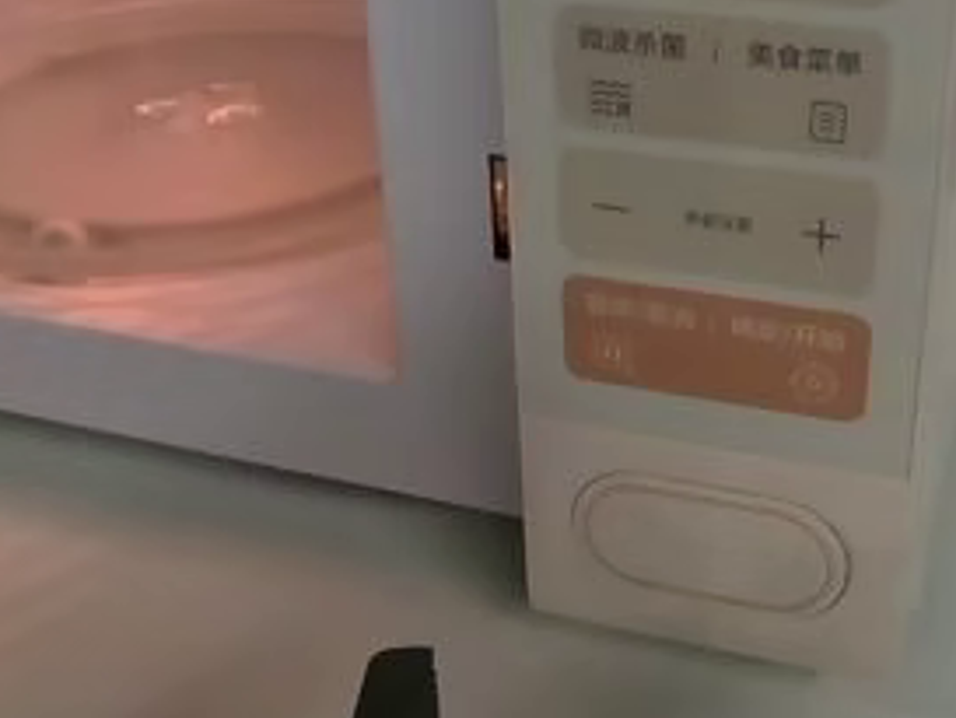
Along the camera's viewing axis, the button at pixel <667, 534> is 28 cm out.
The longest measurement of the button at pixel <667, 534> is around 6 cm.
